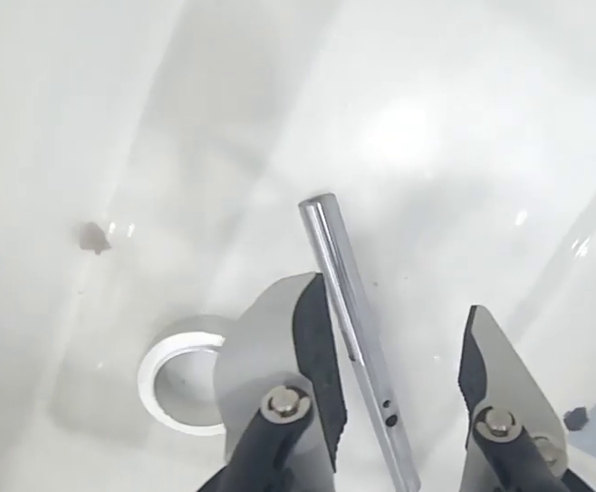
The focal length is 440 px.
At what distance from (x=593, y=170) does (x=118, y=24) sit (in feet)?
0.58

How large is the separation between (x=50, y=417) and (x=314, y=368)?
14.9cm

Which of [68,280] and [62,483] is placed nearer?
[68,280]

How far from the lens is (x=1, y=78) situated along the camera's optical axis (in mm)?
154

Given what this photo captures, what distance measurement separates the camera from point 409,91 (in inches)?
6.22

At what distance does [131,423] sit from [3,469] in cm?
6.7

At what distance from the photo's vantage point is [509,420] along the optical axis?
0.261ft

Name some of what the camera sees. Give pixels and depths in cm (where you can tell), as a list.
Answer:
- shiny metal rod [355, 342]: 18.6 cm
- white ring [169, 386]

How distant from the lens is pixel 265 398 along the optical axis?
9.3cm

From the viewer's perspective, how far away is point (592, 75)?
0.15m

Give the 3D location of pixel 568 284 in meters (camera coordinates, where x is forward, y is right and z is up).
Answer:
(0.178, 0.120, -0.016)

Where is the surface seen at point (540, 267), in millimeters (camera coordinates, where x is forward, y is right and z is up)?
(175, 104, -8)

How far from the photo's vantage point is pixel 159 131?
16.2cm

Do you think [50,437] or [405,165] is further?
[50,437]

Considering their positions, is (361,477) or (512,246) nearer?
(512,246)

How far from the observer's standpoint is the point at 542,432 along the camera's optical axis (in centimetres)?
8.0

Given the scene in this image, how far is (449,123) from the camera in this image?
161mm

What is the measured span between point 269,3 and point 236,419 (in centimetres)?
12.9
